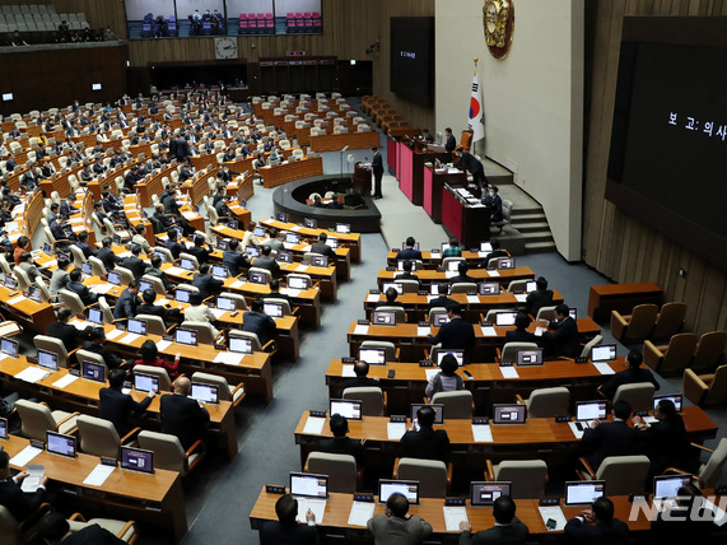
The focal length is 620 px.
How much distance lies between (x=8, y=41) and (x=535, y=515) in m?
29.6

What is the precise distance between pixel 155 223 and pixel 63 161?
7340 millimetres

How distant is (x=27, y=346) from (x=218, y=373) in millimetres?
3692

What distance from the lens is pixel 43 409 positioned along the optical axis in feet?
21.7

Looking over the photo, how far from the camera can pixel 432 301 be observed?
9.68m

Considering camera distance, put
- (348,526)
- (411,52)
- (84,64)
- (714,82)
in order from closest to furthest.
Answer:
(348,526) → (714,82) → (411,52) → (84,64)

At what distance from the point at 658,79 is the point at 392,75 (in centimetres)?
1875

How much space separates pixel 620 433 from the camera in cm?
604

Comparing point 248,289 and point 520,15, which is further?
point 520,15

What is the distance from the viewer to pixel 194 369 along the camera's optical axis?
8.32 m

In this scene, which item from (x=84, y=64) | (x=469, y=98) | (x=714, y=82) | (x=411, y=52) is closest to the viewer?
(x=714, y=82)

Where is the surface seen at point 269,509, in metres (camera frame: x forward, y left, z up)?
(5.45, 0.82, -2.08)

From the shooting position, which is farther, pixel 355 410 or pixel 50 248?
pixel 50 248

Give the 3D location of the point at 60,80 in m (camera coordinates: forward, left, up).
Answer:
(29.66, 14.46, 9.14)

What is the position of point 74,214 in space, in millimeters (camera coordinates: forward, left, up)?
(15111, 7027, 1409)

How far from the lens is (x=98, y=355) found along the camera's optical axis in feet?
25.2

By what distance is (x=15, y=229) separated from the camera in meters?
13.3

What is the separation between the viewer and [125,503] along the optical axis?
586 centimetres

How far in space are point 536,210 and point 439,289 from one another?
5196mm

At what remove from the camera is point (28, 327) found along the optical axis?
10.2 metres

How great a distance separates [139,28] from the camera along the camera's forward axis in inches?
1357

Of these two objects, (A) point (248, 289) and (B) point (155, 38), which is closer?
(A) point (248, 289)

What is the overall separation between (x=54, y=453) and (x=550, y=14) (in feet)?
40.1
